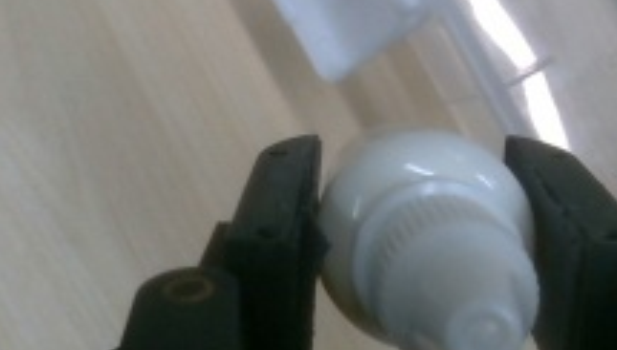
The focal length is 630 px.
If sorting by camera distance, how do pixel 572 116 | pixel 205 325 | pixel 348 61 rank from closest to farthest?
pixel 205 325, pixel 348 61, pixel 572 116

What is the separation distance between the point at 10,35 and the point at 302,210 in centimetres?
22.4

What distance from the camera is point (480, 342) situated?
0.070 metres

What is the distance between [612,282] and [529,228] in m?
0.016

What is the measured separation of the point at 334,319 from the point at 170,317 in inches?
8.12

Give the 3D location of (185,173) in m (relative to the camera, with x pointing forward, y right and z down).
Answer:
(0.265, -0.051, -0.001)

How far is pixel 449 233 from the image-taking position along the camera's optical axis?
2.95 inches

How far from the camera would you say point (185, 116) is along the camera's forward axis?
262mm

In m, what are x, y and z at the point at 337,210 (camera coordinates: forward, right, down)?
(0.088, 0.004, 0.005)

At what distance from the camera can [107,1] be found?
259 mm

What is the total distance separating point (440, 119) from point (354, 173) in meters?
0.178

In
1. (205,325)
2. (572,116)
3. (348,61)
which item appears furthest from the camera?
(572,116)

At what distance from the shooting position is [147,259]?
26.8cm

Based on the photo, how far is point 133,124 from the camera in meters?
0.264

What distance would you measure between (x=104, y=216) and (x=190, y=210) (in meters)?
0.036

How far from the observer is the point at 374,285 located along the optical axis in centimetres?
7.9

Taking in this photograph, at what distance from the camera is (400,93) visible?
0.847 feet

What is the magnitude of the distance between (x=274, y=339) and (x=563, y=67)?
21.9cm

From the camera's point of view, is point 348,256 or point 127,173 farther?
point 127,173

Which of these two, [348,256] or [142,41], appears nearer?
[348,256]

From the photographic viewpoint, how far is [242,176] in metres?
0.264

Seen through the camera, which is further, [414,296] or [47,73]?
[47,73]

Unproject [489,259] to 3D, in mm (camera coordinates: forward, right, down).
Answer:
(72, 21, 10)
